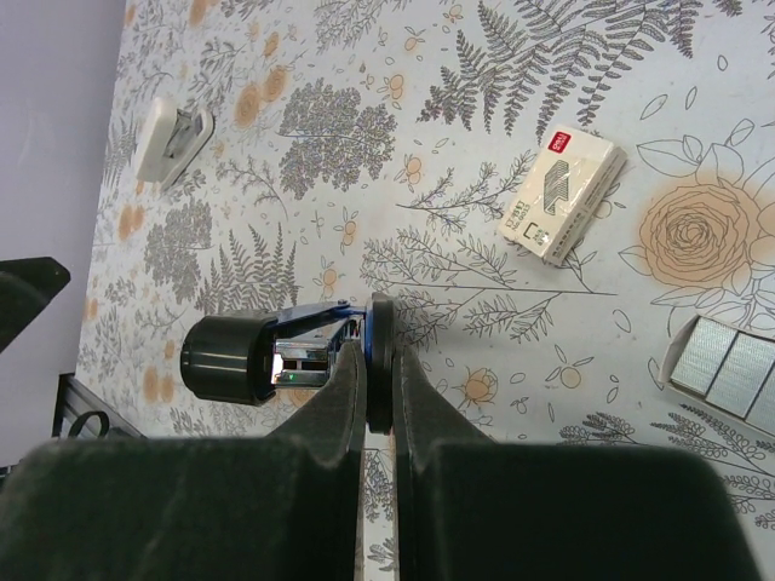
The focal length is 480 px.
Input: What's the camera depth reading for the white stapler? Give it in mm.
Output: It's 445mm away.
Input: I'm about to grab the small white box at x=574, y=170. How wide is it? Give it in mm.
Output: roughly 32mm
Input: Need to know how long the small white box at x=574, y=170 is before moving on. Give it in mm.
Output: 52mm or so.
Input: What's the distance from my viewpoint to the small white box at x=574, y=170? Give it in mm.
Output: Estimated at 198mm.
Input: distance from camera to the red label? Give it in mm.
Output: The red label sits about 204mm away.
